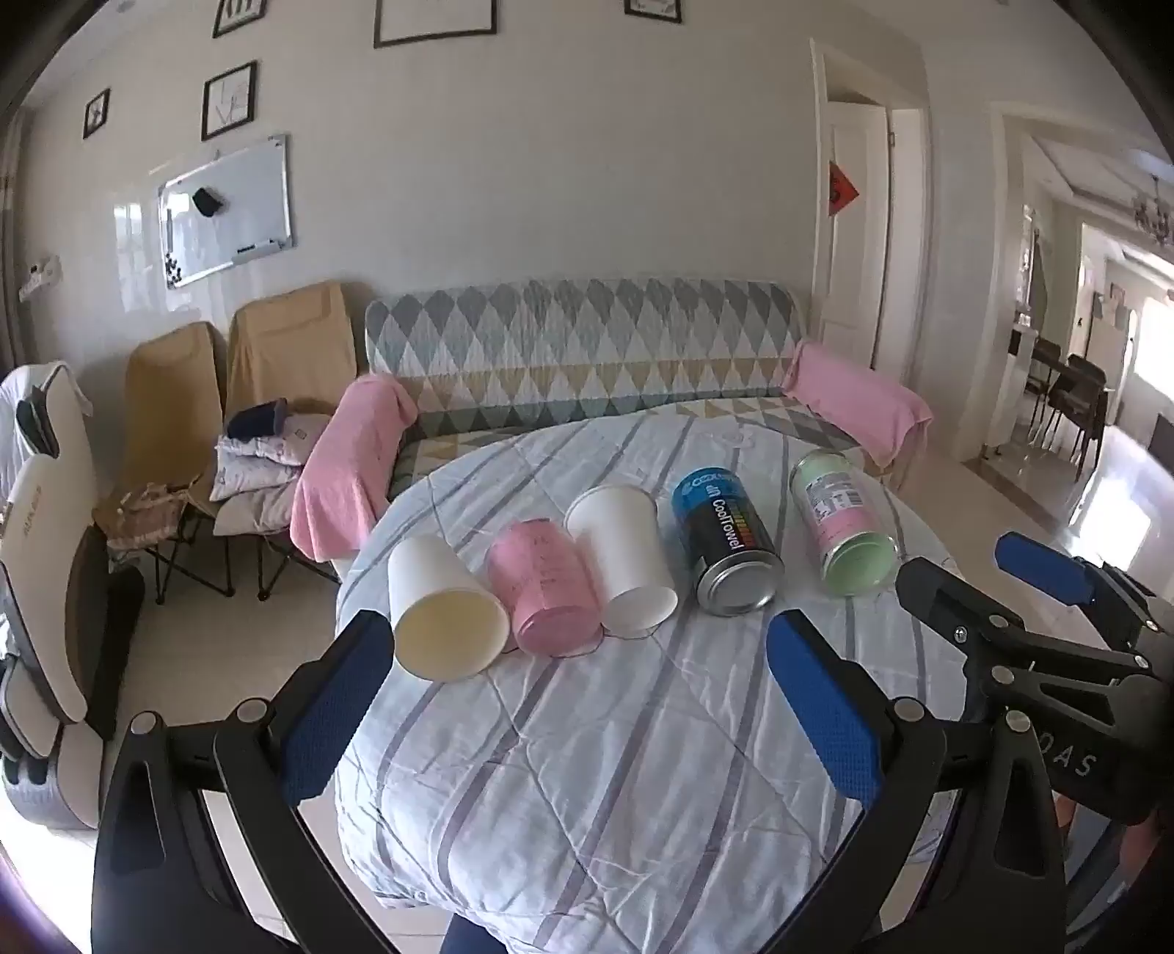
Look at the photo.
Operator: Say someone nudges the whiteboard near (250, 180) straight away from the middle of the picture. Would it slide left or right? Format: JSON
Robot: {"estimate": "left"}
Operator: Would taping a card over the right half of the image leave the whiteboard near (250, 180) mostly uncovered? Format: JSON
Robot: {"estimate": "yes"}
